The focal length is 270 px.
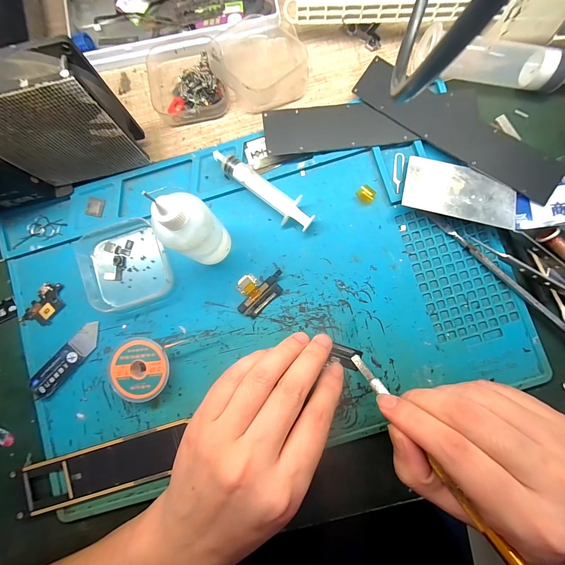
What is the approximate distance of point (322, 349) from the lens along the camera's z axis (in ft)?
0.63

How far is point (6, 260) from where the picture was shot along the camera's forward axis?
219 mm

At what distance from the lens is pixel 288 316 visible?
0.21 m

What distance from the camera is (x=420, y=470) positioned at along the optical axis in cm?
15.6

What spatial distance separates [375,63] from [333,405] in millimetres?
257

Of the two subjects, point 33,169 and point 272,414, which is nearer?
point 272,414

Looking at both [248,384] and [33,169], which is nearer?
[248,384]

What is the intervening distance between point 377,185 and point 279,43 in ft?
0.47

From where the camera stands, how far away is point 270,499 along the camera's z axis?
5.36 inches

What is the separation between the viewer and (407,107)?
21.2 centimetres

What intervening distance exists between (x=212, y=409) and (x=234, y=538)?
0.209 feet

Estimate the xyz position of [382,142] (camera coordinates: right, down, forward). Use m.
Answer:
(0.079, -0.110, 0.213)

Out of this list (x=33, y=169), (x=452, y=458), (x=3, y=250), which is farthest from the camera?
(x=3, y=250)

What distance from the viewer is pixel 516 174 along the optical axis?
0.20 meters

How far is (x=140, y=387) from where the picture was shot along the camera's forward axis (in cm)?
20.0

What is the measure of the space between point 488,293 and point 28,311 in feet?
1.17

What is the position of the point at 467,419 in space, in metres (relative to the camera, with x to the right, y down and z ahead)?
(0.098, 0.073, 0.144)

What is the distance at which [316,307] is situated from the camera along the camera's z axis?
210mm

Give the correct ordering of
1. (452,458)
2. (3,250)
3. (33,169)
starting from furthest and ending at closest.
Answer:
(3,250), (33,169), (452,458)

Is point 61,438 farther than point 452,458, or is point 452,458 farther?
point 61,438

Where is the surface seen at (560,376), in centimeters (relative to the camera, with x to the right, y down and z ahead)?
(20.5, 7.0, 20.0)

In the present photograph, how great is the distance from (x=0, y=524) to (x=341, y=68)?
451 mm

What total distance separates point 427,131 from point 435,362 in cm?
17.6
